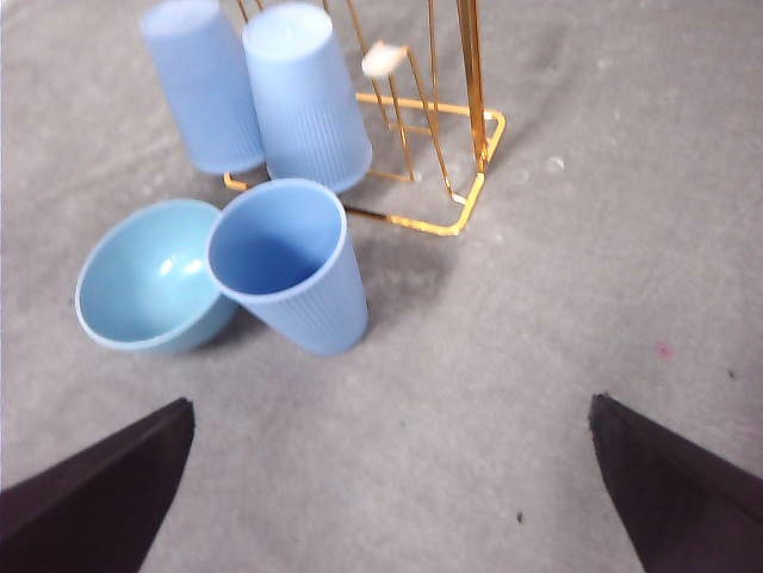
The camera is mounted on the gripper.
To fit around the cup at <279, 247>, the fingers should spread 3.0 inches.
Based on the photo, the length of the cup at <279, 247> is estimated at 4.2 inches.
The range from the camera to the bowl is 16.2 inches.
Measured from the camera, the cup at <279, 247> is 13.6 inches away.
